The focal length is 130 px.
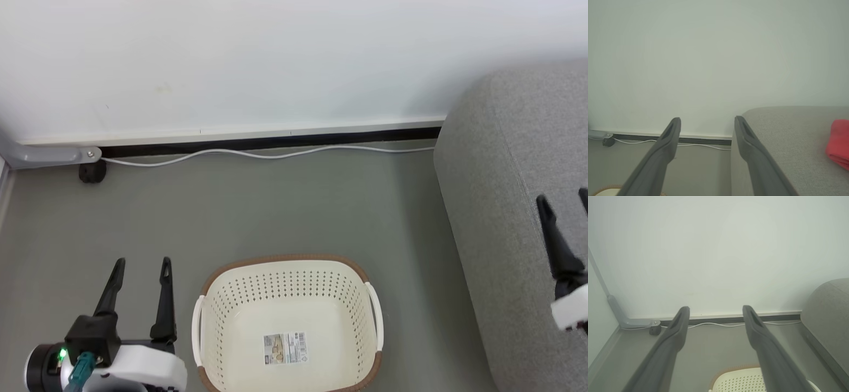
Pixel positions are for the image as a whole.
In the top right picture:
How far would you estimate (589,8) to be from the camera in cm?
48.2

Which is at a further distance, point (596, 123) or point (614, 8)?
point (596, 123)

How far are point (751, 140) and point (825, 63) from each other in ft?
2.050

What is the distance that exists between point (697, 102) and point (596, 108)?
2.040 feet

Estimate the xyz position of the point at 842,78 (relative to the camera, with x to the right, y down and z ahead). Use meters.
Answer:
(0.496, -0.077, 0.570)

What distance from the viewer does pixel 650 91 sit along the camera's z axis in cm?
64.8

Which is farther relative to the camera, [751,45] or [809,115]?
[751,45]

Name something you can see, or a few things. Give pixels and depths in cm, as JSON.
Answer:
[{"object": "seat", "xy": [790, 141], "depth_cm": 31.5}]

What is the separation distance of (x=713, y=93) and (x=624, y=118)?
570mm

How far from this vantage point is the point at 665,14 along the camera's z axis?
494mm

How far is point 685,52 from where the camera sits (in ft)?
1.821

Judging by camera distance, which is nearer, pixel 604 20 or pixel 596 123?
pixel 604 20

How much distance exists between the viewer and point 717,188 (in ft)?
1.814

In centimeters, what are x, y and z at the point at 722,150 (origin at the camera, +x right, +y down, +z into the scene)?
(2.5, 29.9, 75.0)

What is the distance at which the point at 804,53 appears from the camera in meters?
0.536

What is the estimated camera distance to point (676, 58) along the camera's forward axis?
0.567 meters

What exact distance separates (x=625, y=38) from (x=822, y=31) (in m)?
0.745

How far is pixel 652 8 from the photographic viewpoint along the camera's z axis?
485mm
